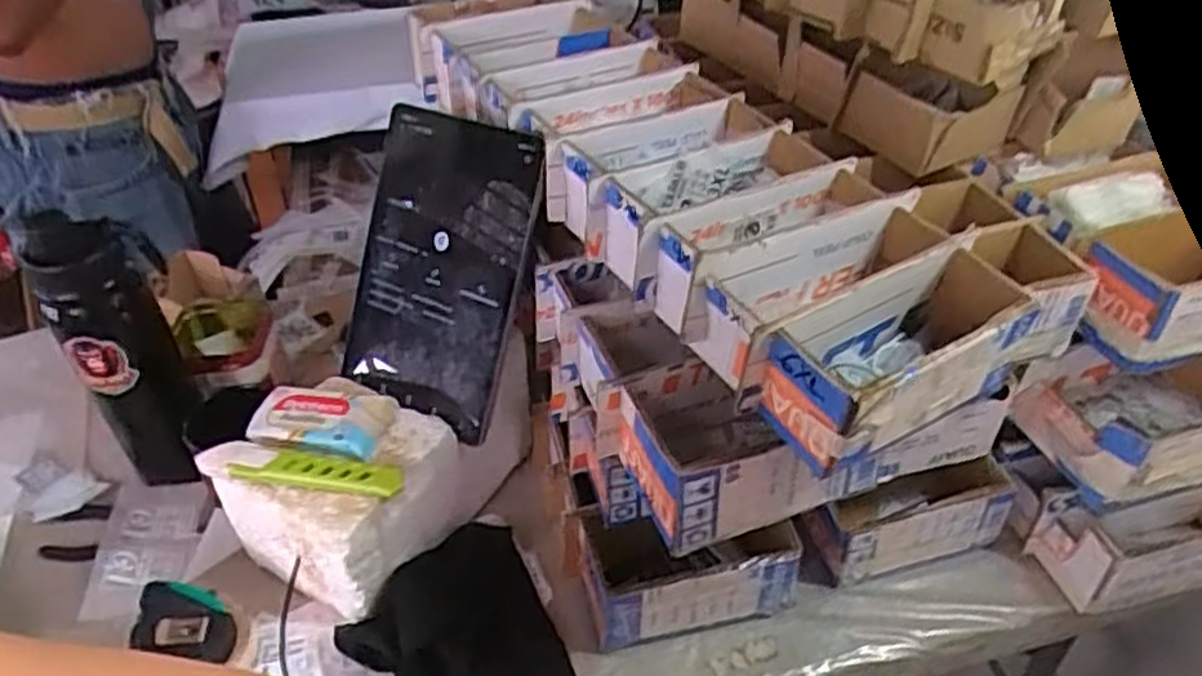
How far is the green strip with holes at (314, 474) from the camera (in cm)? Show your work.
Edges: (227, 465), (403, 487)
Physical span ≈ 13.3 cm
Apparent span = √((403 - 227)² + (487 - 465)²) = 177 px
Focal length ≈ 860 px
Distance = focal length · physical span / apparent span = 860 · 13.3 / 177 = 64.6 cm
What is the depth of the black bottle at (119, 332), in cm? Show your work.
Edges: (46, 213), (198, 481)
Physical span ≈ 25.3 cm
Apparent span = √((198 - 46)² + (481 - 213)²) = 308 px
Distance = focal length · physical span / apparent span = 860 · 25.3 / 308 = 70.6 cm
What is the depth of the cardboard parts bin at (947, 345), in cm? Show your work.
Edges: (770, 423), (1085, 262)
Physical span ≈ 21.0 cm
Apparent span = √((1085 - 770)² + (423 - 262)²) = 354 px
Distance = focal length · physical span / apparent span = 860 · 21.0 / 354 = 51.0 cm
